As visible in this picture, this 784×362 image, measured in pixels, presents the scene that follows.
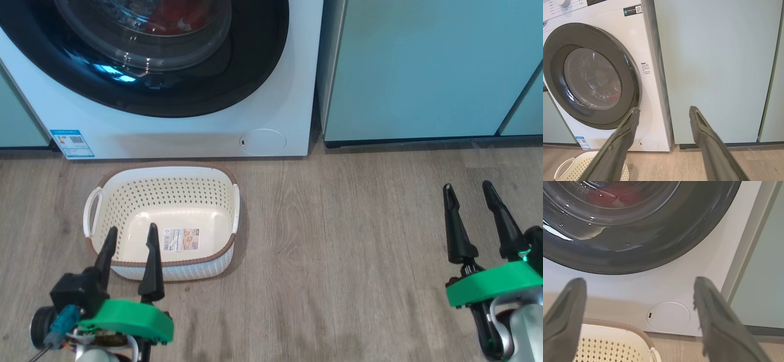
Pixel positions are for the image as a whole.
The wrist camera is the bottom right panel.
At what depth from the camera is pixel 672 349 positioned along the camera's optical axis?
74.8 centimetres

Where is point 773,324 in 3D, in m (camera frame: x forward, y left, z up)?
(0.767, -0.296, -0.143)

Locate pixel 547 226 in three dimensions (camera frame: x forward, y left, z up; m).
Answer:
(0.523, 0.229, 0.088)

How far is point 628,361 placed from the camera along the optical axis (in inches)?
24.08

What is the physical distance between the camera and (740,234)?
0.584 metres

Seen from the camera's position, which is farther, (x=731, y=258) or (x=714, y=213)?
(x=731, y=258)

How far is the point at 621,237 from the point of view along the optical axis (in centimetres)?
53.6

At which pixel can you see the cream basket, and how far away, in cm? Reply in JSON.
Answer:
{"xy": [606, 351], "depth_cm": 61.1}

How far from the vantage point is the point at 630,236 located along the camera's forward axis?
0.535 meters

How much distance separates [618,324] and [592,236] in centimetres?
19.3

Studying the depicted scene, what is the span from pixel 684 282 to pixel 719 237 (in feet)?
0.450

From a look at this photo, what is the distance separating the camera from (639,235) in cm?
53.4

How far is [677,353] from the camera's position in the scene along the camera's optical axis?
74.2 centimetres

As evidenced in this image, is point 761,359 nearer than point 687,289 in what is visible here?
Yes

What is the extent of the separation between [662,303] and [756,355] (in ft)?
2.028

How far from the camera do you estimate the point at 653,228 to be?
529 millimetres

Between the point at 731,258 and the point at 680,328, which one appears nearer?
the point at 731,258

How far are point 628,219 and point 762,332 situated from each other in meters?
0.506
